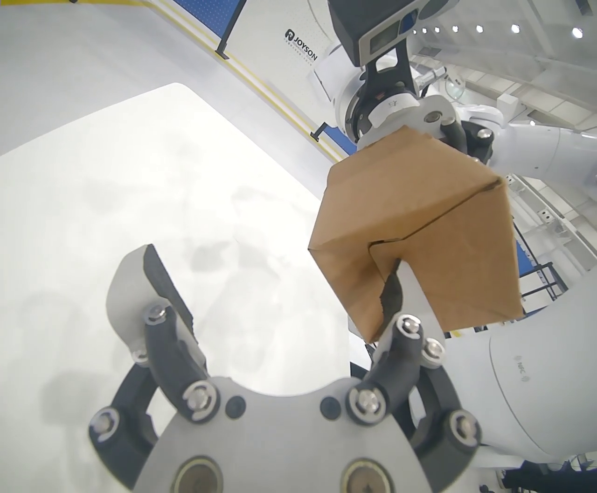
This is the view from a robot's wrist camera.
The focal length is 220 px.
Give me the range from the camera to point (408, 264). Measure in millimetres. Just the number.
109
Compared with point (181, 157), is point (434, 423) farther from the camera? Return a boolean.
False
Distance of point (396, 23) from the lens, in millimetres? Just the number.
105
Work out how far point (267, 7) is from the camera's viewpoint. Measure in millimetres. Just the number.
2072
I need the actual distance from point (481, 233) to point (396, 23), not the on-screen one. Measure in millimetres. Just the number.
113
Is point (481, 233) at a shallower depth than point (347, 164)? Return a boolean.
True
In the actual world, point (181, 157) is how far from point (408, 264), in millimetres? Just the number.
429
